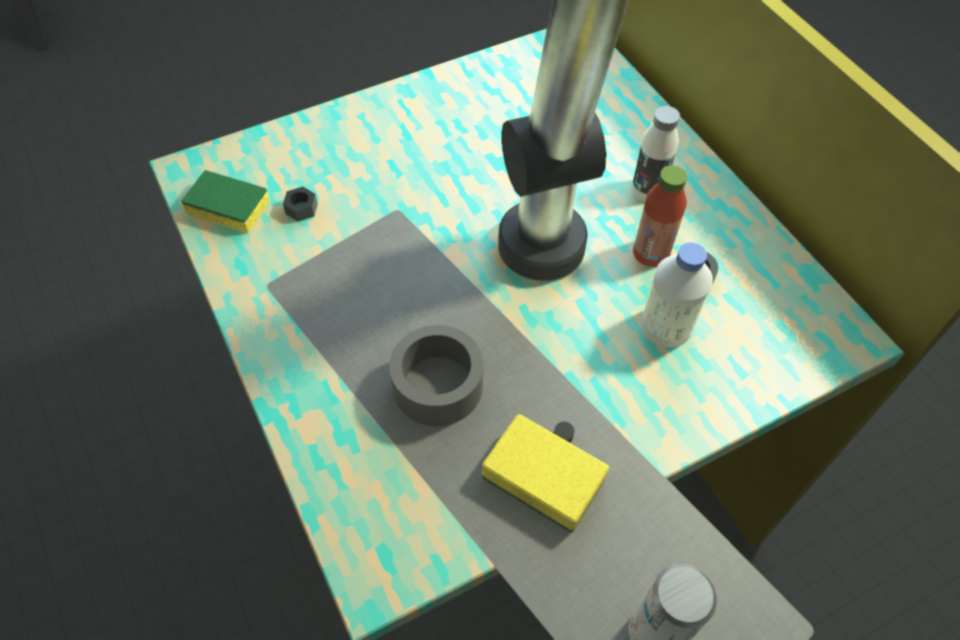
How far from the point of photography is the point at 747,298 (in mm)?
1019

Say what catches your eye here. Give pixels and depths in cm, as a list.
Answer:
- nut (298, 198): 109.1 cm

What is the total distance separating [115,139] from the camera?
2.124 metres

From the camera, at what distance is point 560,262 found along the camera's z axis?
100.5cm

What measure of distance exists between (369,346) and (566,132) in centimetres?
33.8

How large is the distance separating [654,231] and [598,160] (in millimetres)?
142

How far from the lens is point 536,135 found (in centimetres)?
86.2

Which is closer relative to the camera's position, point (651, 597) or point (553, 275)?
point (651, 597)

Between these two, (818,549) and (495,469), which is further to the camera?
(818,549)

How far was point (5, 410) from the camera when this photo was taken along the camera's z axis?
1690mm

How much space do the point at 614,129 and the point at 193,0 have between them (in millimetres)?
1766

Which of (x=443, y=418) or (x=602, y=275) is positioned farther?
(x=602, y=275)

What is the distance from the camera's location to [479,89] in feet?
4.021

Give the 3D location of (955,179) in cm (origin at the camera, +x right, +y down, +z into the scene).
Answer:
(48.0, -14.2, 84.0)

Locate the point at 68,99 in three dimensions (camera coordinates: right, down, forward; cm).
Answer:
(-109.1, -58.5, 220.4)

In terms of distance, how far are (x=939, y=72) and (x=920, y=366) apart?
1006 millimetres

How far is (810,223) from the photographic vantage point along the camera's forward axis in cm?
106.0

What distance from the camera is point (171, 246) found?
1.931 meters
